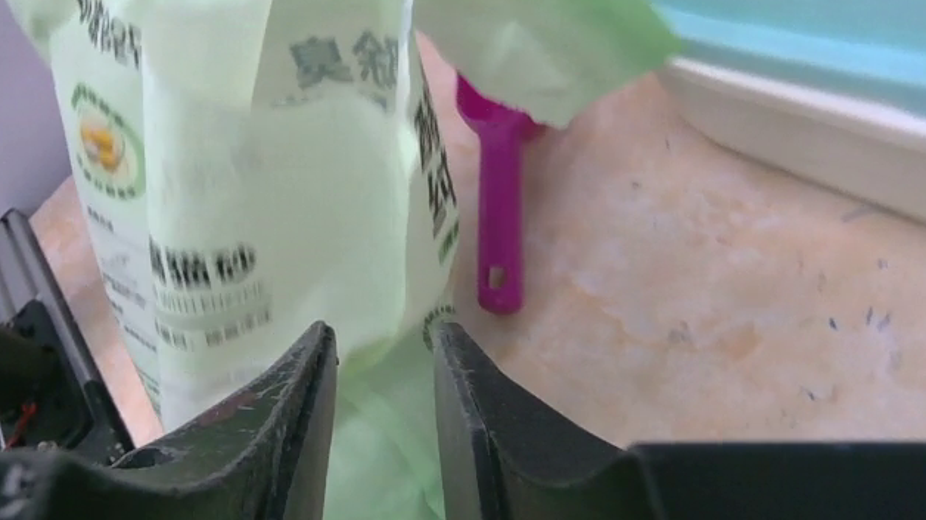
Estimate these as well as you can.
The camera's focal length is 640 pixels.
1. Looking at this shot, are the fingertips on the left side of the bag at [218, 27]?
no
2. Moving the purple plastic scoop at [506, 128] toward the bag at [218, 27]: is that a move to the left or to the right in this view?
left
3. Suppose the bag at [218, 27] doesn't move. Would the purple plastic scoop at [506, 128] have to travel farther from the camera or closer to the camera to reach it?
closer
